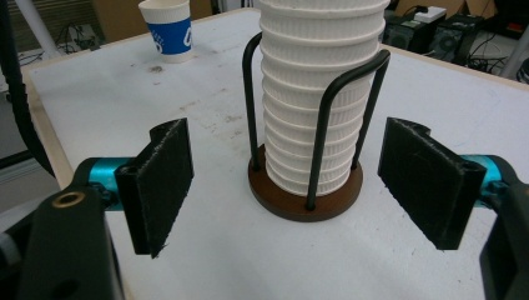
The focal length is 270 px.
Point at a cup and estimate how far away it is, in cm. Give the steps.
Location: (166, 14)
Edges: (151, 32), (190, 29)
Span in the image = √((190 − 151)² + (32 − 29)²) = 39 px
Actual span ≈ 6.4 cm
Depth = focal length × actual span ÷ span in the image = 270 × 6.4 ÷ 39 = 44.3 cm
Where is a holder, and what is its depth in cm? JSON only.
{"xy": [295, 208], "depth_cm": 22.1}
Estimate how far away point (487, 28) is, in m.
2.17
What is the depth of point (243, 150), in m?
0.29
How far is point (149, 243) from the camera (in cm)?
7.6
